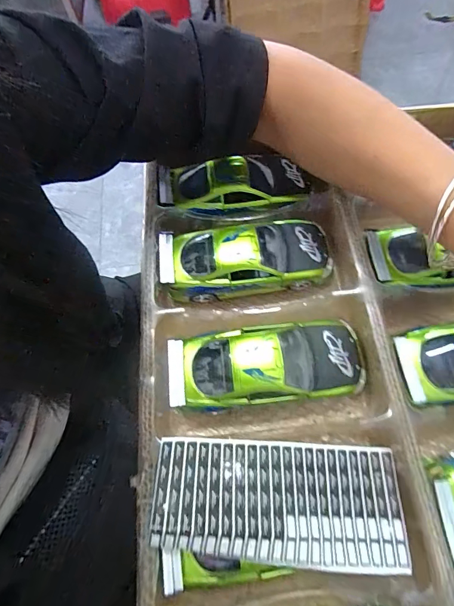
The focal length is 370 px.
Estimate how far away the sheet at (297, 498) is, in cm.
20.5
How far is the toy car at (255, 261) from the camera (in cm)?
28.6
